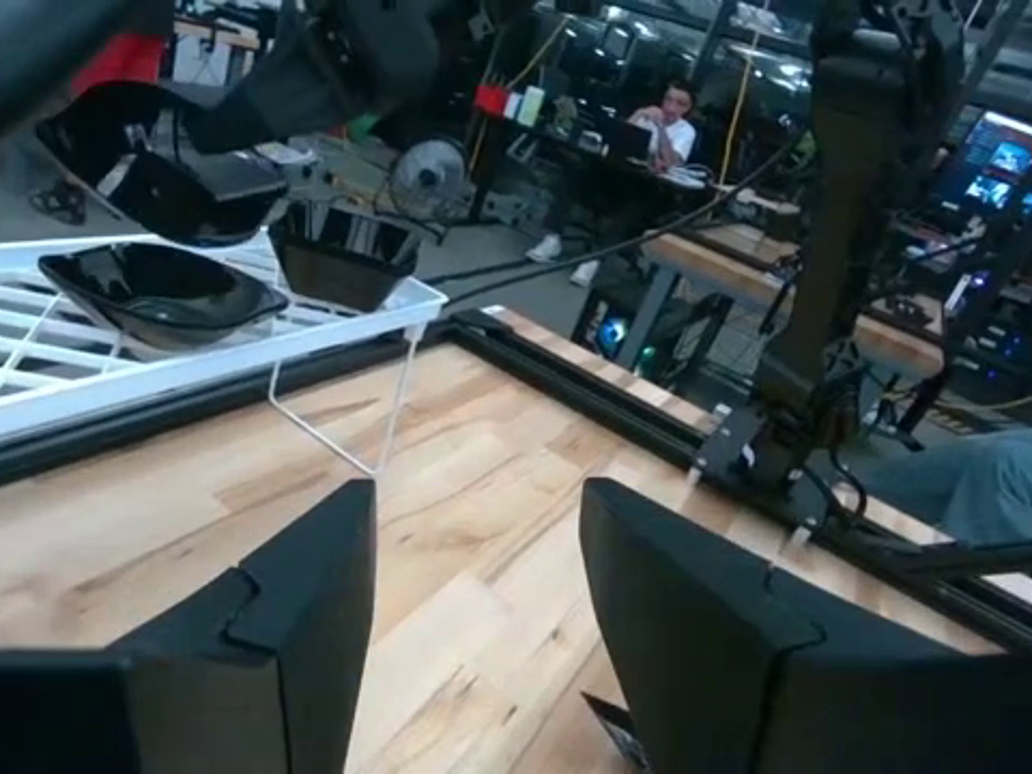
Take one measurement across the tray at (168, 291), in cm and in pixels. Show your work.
Actual size ~ 10.4 cm
Edge pixels: (42, 256), (248, 325)
Apparent size = sqrt((248 - 42)**2 + (325 - 256)**2) = 217 px
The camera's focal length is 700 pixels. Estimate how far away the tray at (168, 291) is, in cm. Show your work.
Distance = focal length * actual size / apparent size = 700 * 10.4 / 217 = 33.5 cm
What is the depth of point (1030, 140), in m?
2.76
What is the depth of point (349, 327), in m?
0.42
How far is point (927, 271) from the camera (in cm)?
255.2
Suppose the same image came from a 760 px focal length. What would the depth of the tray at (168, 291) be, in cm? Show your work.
Distance = focal length * actual size / apparent size = 760 * 10.4 / 217 = 36.4 cm
